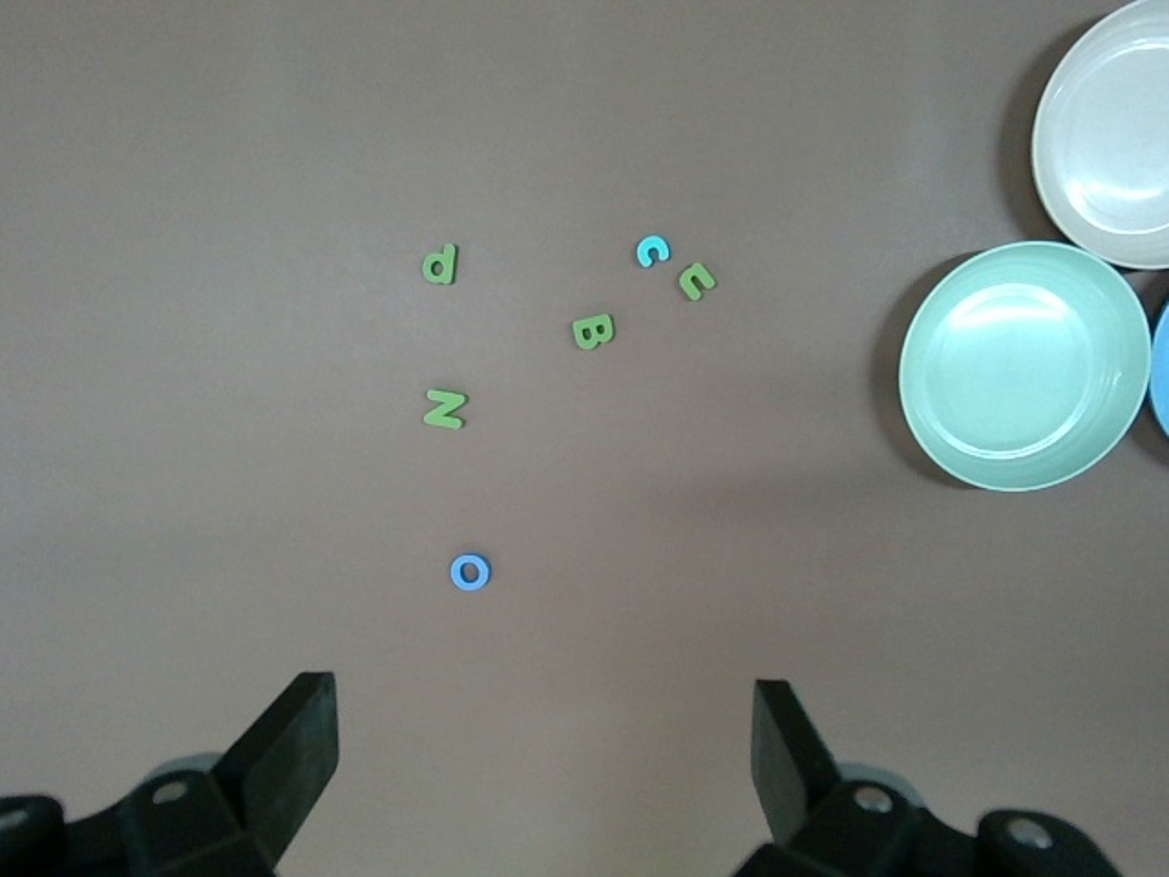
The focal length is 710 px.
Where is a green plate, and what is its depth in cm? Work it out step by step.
Pixel: (1025, 355)
Opposite edges: (1024, 243), (1024, 490)
Span in pixels = 490 - 243 = 247 px
True span ≈ 19.7 cm
Depth = focal length × true span / span in pixels = 710 × 19.7 / 247 = 56.6 cm
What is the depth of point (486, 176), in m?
0.57
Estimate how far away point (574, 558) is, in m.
0.61
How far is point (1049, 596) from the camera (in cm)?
61.2
